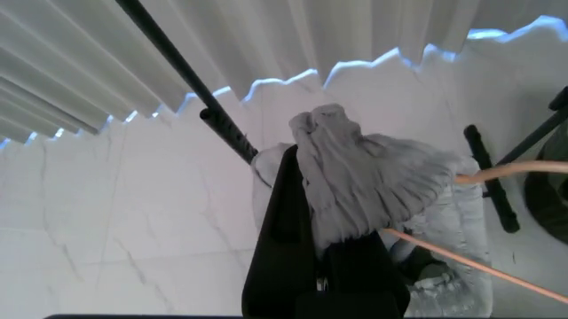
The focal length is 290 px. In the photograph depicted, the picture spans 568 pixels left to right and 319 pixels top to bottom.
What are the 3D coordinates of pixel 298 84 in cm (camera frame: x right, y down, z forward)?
(6.7, -37.3, 139.7)

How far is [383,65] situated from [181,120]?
41.09 inches

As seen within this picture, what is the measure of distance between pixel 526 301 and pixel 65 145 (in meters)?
2.237

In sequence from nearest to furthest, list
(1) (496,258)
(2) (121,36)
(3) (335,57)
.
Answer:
1. (1) (496,258)
2. (2) (121,36)
3. (3) (335,57)

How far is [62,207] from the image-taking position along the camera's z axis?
4.855 ft

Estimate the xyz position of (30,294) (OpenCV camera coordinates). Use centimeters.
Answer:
(-118.8, 62.5, 130.9)

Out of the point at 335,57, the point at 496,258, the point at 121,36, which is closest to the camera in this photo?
the point at 496,258

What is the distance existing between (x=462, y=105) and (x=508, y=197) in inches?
15.62

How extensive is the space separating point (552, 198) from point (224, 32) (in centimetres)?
127.0

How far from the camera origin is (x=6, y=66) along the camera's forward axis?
1179 millimetres

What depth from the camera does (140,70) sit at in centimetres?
128.3

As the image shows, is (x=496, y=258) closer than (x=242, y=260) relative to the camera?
Yes

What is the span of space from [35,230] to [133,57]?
107.0 centimetres

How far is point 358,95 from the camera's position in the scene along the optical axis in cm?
129.7

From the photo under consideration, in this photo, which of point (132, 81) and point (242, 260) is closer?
point (242, 260)

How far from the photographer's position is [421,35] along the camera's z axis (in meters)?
1.159

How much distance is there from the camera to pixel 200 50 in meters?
1.229

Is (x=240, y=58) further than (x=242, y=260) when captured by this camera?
Yes

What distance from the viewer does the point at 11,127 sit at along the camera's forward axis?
5.165 feet

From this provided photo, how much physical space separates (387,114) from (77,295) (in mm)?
1574

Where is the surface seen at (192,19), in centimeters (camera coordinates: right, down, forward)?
(-34.9, -53.0, 106.3)

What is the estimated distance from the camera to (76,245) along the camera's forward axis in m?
1.368

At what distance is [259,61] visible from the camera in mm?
1359
